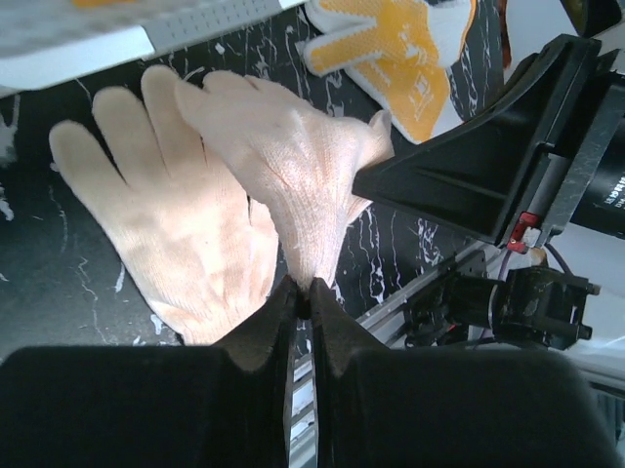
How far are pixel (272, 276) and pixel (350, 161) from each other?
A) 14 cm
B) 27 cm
A) 14 cm

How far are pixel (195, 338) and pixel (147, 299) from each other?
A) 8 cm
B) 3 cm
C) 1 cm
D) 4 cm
D) 4 cm

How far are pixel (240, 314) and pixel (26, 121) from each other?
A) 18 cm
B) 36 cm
A) 18 cm

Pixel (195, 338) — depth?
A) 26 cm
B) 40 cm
A) 26 cm

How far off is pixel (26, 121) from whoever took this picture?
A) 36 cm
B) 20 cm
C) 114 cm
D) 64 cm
B) 20 cm

